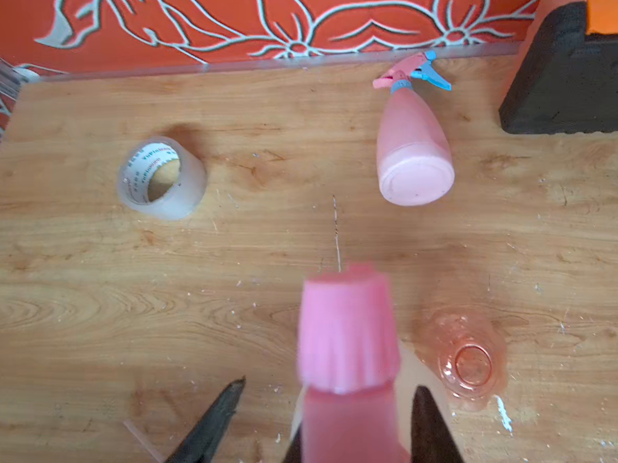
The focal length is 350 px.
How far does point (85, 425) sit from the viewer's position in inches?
18.54

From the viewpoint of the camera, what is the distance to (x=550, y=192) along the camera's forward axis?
36.6 cm

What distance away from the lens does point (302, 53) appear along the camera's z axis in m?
0.533

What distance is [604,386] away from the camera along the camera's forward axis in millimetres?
310

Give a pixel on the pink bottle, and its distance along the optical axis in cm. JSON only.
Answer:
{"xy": [412, 157], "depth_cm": 33.5}

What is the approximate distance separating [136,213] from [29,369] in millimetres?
211

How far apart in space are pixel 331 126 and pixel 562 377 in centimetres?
38.6

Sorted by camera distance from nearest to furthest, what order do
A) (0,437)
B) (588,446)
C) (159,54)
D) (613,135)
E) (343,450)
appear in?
(343,450) < (588,446) < (613,135) < (0,437) < (159,54)

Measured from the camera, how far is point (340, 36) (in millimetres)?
491

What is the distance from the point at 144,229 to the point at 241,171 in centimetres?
14.7

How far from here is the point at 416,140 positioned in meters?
0.341

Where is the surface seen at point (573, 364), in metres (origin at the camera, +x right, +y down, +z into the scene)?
(0.271, 0.128, 0.323)

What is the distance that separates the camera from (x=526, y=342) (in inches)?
13.43

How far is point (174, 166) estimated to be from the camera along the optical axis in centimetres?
52.8

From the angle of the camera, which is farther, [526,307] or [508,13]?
[508,13]

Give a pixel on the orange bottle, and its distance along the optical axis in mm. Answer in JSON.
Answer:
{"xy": [471, 363], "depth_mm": 245}

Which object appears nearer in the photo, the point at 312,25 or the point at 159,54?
the point at 312,25

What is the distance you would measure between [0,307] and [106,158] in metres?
0.222

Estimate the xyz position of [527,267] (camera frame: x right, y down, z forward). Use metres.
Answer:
(0.245, 0.038, 0.357)
